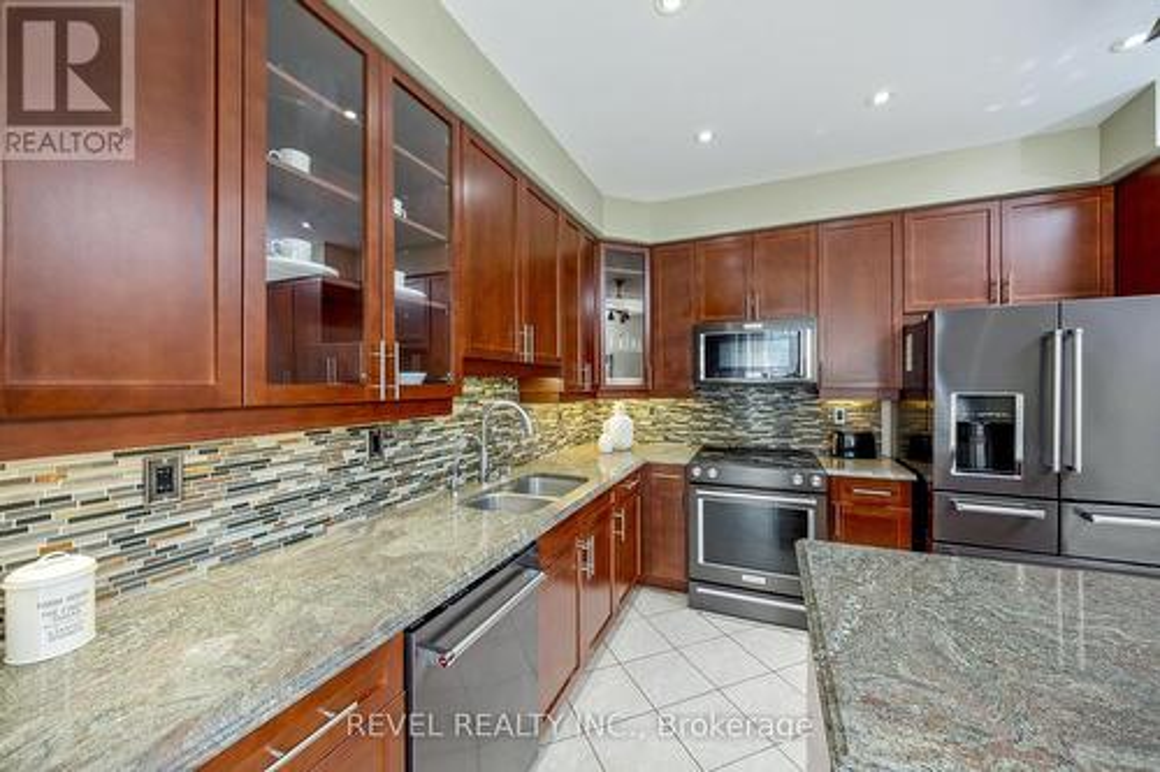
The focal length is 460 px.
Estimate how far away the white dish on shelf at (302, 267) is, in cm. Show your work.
Endpoints: (266, 270), (337, 270)
Actual size ≈ 18.1 cm
Apparent size = 337 − 266 = 71 px
Depth = focal length × actual size ÷ apparent size = 460 × 18.1 ÷ 71 = 117.3 cm
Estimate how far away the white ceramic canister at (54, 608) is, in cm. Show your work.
Endpoints: (48, 553), (48, 660)
Actual size ≈ 19.1 cm
Apparent size = 660 − 553 = 107 px
Depth = focal length × actual size ÷ apparent size = 460 × 19.1 ÷ 107 = 82.1 cm
